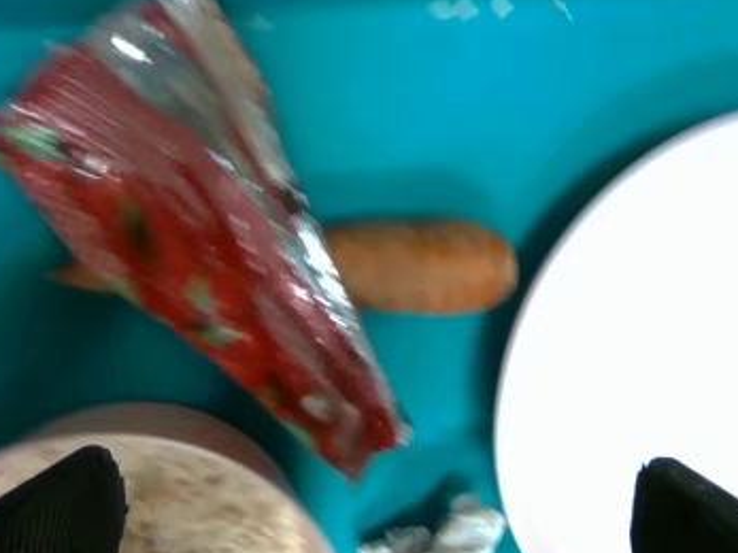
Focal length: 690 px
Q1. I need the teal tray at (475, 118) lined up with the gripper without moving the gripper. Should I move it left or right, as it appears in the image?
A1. left

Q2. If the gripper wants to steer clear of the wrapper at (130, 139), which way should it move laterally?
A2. right

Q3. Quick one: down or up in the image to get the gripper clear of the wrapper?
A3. down

